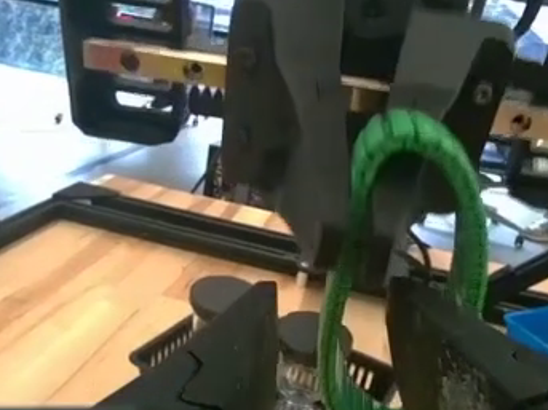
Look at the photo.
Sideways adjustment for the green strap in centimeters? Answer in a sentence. Centering the tool tip on the green strap calls for a sideways translation of 1.2 centimetres right.
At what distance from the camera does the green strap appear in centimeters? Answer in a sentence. In camera coordinates, the green strap has a depth of 10.1 centimetres.
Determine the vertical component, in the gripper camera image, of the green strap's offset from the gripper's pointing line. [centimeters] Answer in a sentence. According to the wrist camera, the green strap sits relative to the claw's center line at 3.5 centimetres up.
